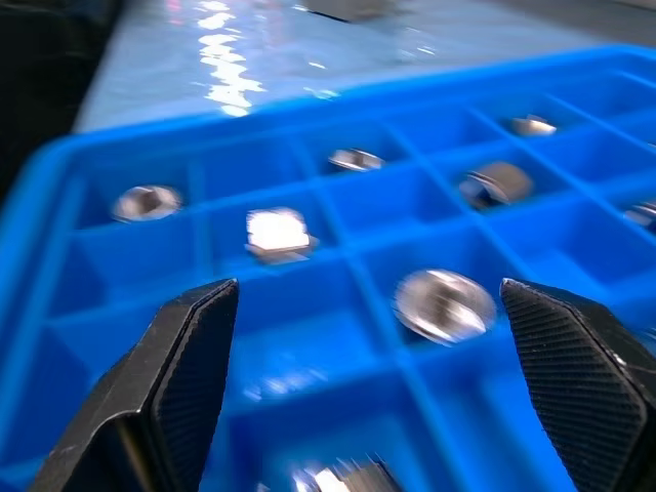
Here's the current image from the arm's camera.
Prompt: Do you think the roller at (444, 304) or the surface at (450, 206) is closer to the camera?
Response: the roller at (444, 304)

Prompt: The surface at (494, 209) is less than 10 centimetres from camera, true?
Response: no

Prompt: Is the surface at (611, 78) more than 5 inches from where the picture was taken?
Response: yes

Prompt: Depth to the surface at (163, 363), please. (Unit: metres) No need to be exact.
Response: around 0.06 metres

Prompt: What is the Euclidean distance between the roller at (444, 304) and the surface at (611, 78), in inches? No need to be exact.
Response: around 9 inches

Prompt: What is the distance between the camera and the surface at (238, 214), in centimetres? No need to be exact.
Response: around 18 centimetres

